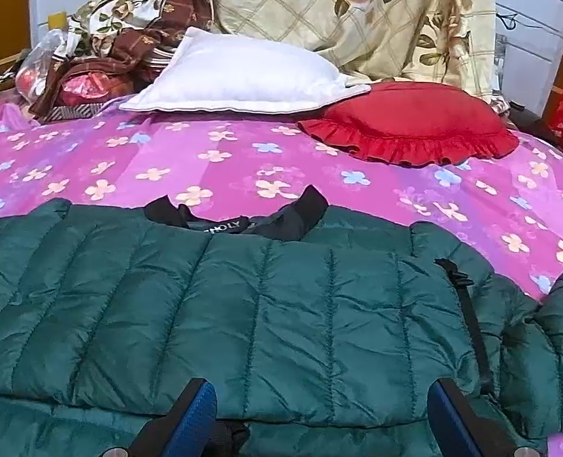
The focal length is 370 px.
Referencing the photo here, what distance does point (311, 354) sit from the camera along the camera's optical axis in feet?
0.674

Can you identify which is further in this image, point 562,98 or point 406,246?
point 562,98

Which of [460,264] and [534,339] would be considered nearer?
[534,339]

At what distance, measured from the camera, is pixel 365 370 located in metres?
0.199

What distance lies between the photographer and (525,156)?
0.575 m

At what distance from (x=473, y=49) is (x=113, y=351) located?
0.912m

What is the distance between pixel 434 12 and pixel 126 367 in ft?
3.259

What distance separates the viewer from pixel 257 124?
60.1 centimetres

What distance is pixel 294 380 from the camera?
18.6 centimetres

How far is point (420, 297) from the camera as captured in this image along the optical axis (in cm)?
23.5

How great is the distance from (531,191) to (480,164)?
0.099 metres

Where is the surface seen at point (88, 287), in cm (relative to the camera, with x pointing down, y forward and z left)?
(3.5, 22.4, 13.3)

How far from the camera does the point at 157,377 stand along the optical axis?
175mm

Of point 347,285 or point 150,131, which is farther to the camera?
point 150,131

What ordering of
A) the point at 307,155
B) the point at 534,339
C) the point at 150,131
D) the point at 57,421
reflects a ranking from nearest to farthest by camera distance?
the point at 57,421 < the point at 534,339 < the point at 307,155 < the point at 150,131

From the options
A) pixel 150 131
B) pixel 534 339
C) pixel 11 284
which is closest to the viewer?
pixel 534 339

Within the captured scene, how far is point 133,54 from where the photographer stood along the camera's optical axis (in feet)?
2.459

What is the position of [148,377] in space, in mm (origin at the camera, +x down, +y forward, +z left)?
(76, 174, 73)

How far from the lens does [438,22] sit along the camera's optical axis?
775 millimetres

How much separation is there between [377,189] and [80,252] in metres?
0.348

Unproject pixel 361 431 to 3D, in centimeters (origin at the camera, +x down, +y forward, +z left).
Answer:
(11.4, 17.9, -4.4)

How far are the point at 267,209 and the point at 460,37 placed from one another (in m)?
0.670

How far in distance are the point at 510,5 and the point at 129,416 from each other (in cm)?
129.5
